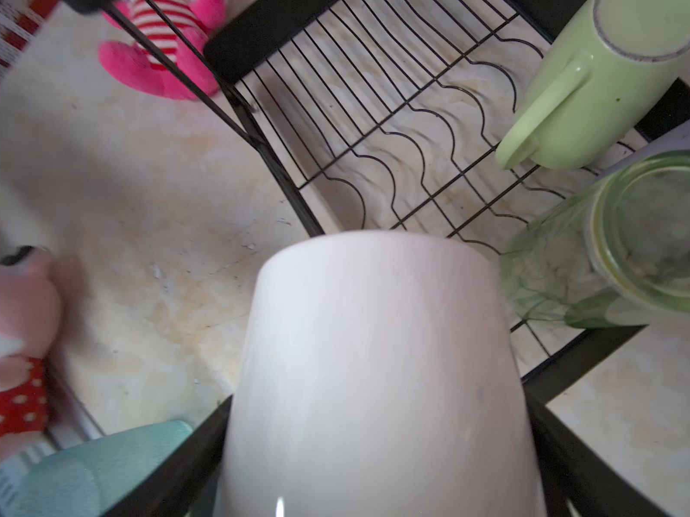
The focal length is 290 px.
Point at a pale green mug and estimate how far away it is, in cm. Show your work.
Position in the image: (611, 65)
Edges: (550, 48), (647, 111)
Span in the image = sqrt((647 - 550)**2 + (111 - 48)**2) = 116 px
Actual span ~ 7.6 cm
Distance from the camera = focal length * actual span / span in the image = 290 * 7.6 / 116 = 19.0 cm
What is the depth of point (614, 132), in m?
0.211
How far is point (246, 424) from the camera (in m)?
0.067
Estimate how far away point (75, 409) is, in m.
0.329
